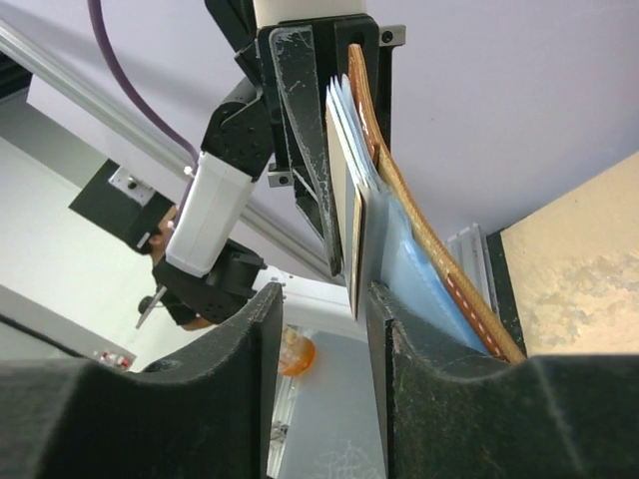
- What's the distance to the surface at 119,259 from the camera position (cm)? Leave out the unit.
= 270.0
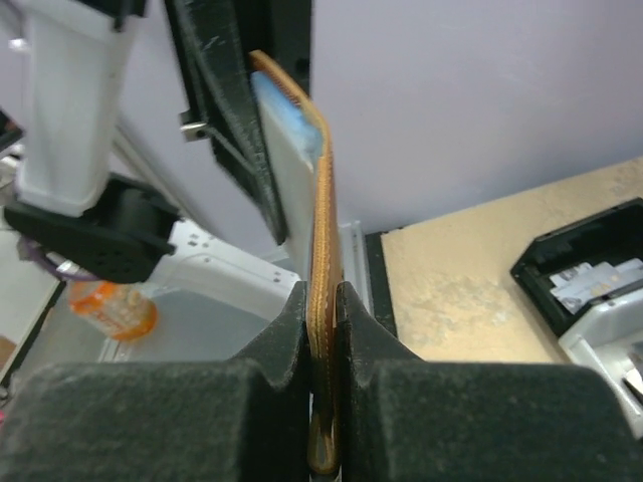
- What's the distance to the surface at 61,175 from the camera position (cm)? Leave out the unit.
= 32.3
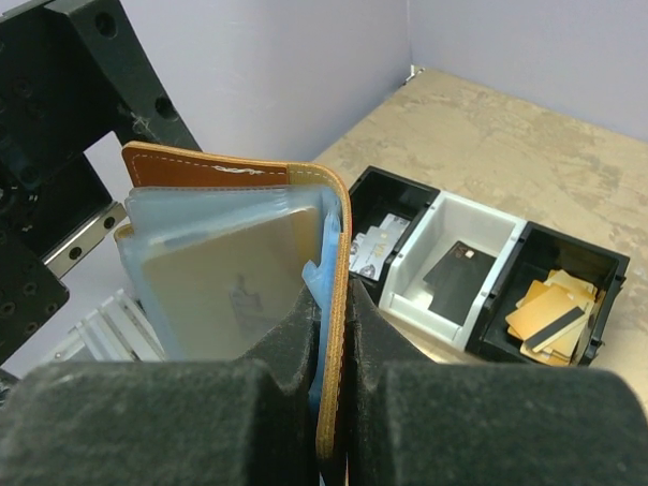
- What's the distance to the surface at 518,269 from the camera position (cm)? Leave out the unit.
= 54.7
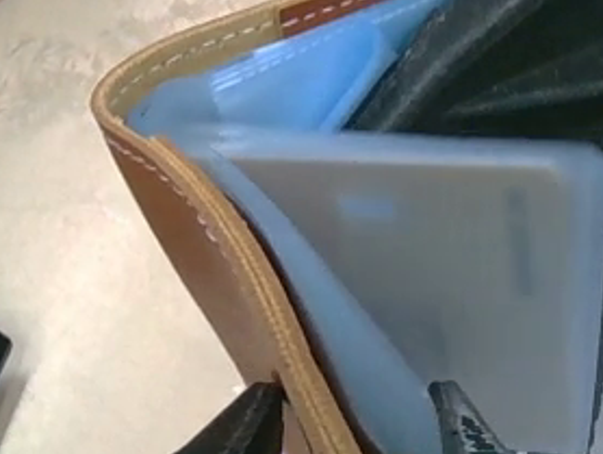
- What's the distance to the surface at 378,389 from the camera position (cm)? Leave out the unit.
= 12.1
